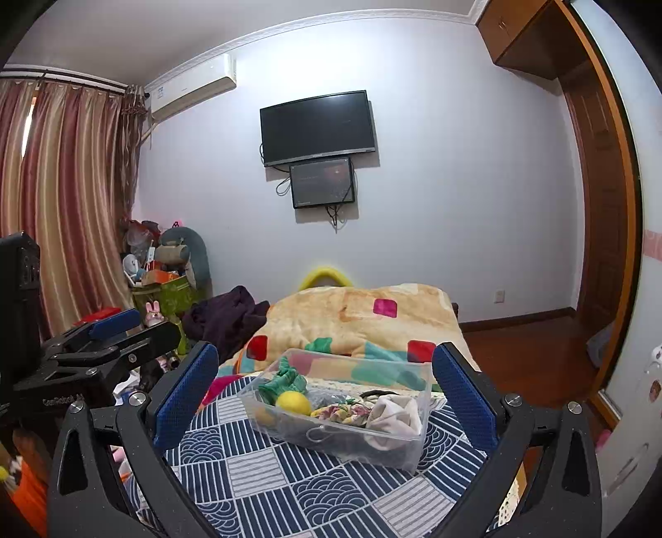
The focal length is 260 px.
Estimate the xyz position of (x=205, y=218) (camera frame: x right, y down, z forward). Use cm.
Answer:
(-91.2, -43.2, 178.8)

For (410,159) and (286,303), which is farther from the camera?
(410,159)

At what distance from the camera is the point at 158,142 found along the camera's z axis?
1.70m

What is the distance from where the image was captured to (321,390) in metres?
0.44

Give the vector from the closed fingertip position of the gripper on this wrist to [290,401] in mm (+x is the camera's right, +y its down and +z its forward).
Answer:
(-44, 128, 174)

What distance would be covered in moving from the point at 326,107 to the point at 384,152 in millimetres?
484

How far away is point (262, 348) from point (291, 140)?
4.262 feet

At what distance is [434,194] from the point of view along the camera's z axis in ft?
4.86

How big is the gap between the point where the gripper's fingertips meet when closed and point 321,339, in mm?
664

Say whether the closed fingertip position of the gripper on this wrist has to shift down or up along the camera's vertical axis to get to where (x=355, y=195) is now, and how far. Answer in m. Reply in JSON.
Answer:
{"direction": "up", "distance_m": 0.540}

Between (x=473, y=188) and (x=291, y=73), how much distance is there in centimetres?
150.5

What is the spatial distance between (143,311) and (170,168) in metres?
1.18

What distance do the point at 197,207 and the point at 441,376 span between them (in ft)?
6.72

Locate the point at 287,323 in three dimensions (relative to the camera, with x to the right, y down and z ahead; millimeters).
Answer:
(-126, 170, 879)

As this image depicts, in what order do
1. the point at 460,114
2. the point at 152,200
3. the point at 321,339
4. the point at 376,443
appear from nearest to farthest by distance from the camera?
1. the point at 376,443
2. the point at 321,339
3. the point at 460,114
4. the point at 152,200

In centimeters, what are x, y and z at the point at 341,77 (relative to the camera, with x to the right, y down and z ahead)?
(12.2, -135.7, 137.5)

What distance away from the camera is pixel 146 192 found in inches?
71.77

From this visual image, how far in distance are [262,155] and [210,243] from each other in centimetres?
76.8

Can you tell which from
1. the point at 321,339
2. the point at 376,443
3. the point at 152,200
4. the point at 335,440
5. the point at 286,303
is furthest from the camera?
the point at 152,200

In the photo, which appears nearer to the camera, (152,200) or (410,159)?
(410,159)

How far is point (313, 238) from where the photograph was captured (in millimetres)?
1695

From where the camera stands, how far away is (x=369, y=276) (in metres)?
1.70

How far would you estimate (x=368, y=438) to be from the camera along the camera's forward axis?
0.805 ft

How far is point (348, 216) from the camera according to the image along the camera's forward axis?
1.62m

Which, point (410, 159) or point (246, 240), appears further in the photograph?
point (246, 240)

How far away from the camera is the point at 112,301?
1.42 m

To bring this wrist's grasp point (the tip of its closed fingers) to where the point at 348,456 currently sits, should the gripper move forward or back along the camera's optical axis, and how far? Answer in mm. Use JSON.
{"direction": "forward", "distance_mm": 141}
